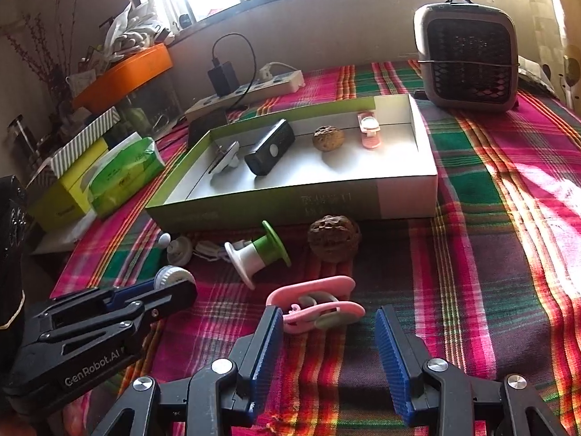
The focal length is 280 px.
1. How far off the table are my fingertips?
1.5 cm
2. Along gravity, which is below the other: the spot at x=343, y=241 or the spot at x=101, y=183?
The spot at x=343, y=241
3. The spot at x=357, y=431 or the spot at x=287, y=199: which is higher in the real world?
The spot at x=287, y=199
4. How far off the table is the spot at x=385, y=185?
3.0 cm
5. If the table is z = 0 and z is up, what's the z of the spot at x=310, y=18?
12.5 cm
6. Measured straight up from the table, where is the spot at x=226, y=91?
3.3 cm
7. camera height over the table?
13.4 cm
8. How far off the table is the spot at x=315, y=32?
8.8 cm
